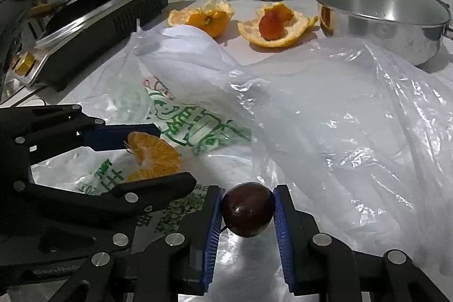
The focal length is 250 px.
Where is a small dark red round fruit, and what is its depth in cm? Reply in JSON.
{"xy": [248, 214], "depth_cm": 10.3}
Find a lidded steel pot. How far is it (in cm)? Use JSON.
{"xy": [380, 20], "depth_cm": 19.3}
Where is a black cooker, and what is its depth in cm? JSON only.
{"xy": [101, 4], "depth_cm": 39.6}
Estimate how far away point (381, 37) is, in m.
0.206
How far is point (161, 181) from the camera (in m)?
0.133
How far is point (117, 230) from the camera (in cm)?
9.6
